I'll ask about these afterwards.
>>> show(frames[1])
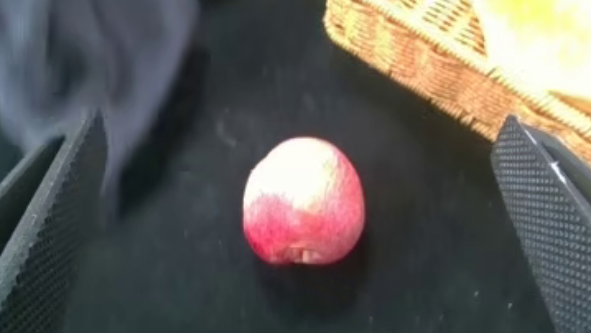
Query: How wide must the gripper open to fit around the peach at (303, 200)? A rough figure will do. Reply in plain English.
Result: Roughly 7 cm.
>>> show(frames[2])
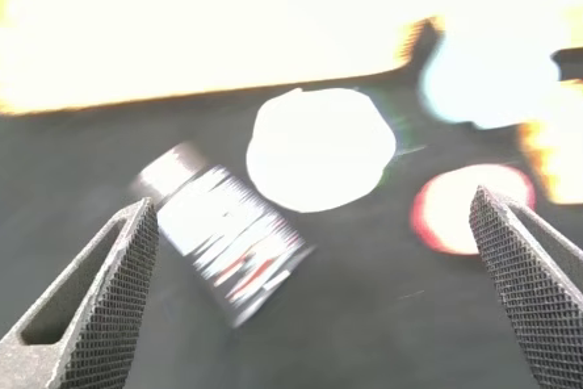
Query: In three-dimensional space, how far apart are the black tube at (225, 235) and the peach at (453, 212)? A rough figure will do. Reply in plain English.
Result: About 18 cm, straight-line.
